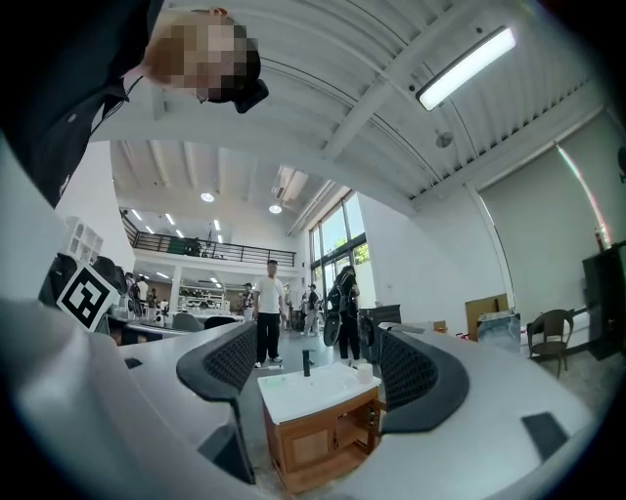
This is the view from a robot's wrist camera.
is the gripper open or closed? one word Open
Tell me how far it is between the cup at [366, 371] and the surface at [336, 302]. (in meters) 1.40 meters
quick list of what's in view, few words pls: sink cabinet, gripper jaws, people, chairs, marker tag, windows, ceiling lights
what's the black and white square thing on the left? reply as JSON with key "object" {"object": "fiducial marker"}
From the camera, how far is the surface at [260, 176]? (in meters) 5.04 meters
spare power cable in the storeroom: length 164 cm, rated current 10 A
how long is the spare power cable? The spare power cable is 164 cm long.
I wonder if the cup at [366, 371] is further away from the camera than the surface at [414, 311]. Answer yes or no. No
Nearer to camera: the surface at [211, 174], or the surface at [218, 216]? The surface at [211, 174]
